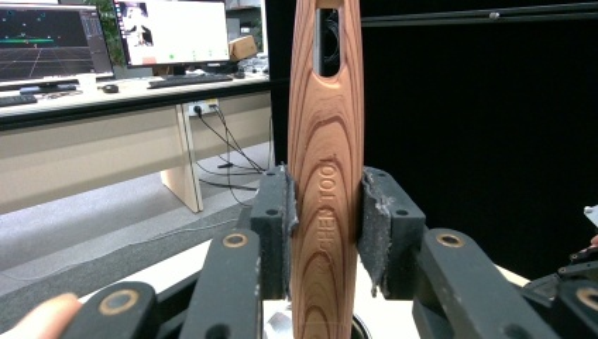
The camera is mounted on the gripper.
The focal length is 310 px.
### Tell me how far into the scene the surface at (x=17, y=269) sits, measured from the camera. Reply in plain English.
The camera is separated from the surface at (x=17, y=269) by 135.2 centimeters.

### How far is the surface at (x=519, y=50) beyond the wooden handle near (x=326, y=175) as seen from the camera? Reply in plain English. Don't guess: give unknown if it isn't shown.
Subtracting the depth of the wooden handle near (x=326, y=175) from that of the surface at (x=519, y=50) gives 78.4 centimeters.

